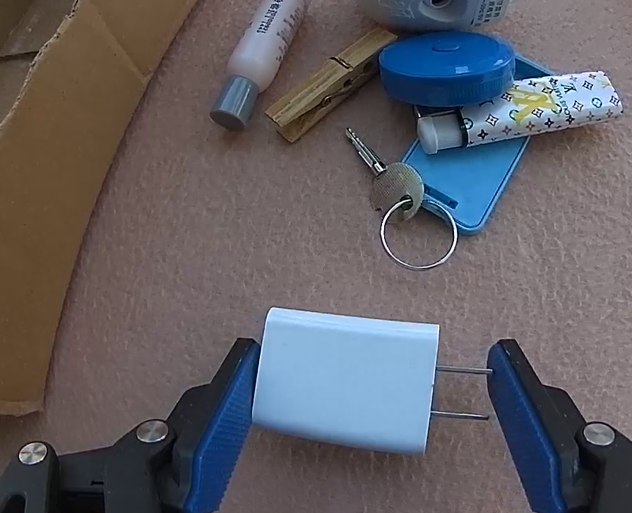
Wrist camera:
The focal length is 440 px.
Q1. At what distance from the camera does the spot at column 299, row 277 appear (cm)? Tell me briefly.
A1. 14.9 cm.

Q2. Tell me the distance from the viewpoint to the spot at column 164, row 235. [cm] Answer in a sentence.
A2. It's roughly 16.2 cm from the lens.

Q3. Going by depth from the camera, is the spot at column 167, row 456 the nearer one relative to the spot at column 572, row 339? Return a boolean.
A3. true

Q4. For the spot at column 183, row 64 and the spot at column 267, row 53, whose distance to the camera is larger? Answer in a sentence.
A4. That would be the spot at column 183, row 64.

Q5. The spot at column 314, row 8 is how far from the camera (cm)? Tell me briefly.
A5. Roughly 18.0 cm.

